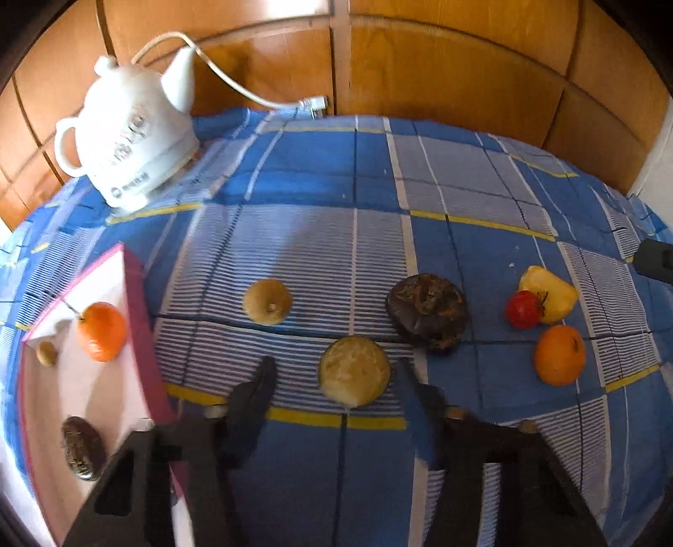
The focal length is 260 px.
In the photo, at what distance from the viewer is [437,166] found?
0.237m

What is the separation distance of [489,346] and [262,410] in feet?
0.444

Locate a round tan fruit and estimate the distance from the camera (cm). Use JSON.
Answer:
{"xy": [354, 370], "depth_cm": 11.0}

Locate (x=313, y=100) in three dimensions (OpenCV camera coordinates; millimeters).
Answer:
(-29, -271, 289)

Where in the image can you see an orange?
[560, 354]

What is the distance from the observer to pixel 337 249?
0.177 m

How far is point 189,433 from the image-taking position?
63 millimetres

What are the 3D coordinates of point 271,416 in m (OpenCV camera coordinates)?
(-0.032, 0.064, 0.120)

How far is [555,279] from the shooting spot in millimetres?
129

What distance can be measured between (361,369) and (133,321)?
0.443ft

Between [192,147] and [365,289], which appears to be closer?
[365,289]

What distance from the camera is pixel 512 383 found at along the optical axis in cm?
12.6

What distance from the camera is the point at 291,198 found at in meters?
0.204

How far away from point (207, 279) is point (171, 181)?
16.9cm

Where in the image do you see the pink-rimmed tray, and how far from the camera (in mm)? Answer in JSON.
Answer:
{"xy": [141, 320], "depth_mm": 135}

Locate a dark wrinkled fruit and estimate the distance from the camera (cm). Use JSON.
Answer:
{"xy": [427, 309], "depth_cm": 12.6}

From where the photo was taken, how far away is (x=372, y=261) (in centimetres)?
17.3

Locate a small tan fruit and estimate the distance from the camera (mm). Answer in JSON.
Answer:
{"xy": [267, 302], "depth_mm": 131}

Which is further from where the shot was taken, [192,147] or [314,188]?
[192,147]

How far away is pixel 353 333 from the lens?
0.477 feet

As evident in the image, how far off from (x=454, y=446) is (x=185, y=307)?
168 mm

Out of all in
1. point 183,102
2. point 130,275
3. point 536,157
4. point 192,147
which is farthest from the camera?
point 536,157

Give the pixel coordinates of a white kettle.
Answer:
(131, 139)
